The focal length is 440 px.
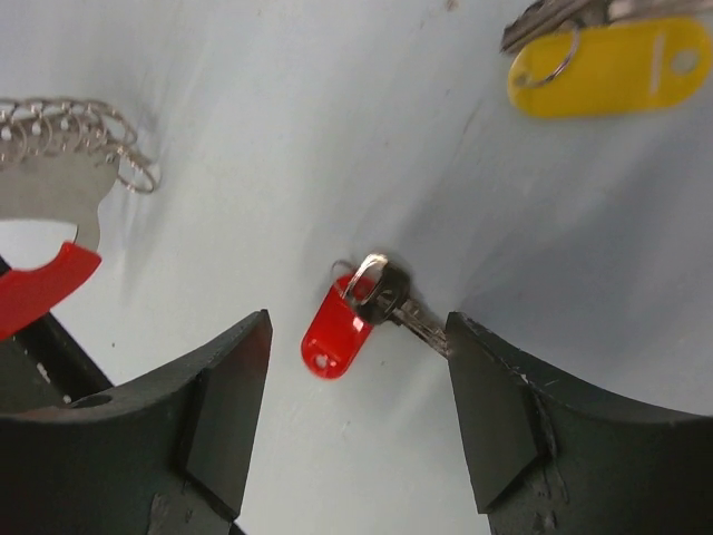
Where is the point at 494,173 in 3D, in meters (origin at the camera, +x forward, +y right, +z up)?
(0.137, 0.042, 0.031)

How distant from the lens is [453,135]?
0.140m

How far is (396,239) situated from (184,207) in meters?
0.104

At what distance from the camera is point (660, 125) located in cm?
11.6

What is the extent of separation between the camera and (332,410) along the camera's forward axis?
18.4cm

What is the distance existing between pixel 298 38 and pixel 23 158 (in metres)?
0.107

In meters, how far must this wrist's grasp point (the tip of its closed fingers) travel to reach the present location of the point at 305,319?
0.038

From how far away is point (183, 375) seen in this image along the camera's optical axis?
9.0 cm

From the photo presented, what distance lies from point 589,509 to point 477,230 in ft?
0.309

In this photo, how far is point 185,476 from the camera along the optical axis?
0.255 ft

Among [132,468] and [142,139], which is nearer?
[132,468]

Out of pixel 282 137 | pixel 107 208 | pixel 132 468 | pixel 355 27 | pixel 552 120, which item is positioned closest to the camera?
pixel 132 468

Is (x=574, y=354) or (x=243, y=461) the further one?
(x=574, y=354)

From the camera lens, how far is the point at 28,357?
11.22 inches

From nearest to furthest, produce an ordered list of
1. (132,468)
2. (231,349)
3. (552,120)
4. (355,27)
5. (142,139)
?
(132,468) → (231,349) → (552,120) → (355,27) → (142,139)

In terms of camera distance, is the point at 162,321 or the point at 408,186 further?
the point at 162,321

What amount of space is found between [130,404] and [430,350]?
0.108 metres

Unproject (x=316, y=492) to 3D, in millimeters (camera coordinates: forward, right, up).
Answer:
(197, -20, -100)

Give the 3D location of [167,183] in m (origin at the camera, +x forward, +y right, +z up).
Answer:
(0.200, -0.089, 0.040)

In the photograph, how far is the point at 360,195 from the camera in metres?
0.159

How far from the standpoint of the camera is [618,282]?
12.8 centimetres

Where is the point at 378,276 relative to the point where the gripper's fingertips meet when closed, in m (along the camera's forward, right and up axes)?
(0.010, 0.007, 0.015)

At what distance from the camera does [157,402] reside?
73 millimetres

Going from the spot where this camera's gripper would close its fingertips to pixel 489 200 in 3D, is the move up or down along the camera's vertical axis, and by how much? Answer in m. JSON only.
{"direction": "up", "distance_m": 0.039}

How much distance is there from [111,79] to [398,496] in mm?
227

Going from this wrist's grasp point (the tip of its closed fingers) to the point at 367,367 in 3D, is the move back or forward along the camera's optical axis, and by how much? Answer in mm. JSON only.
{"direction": "forward", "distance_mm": 22}

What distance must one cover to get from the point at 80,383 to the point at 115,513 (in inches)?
10.37
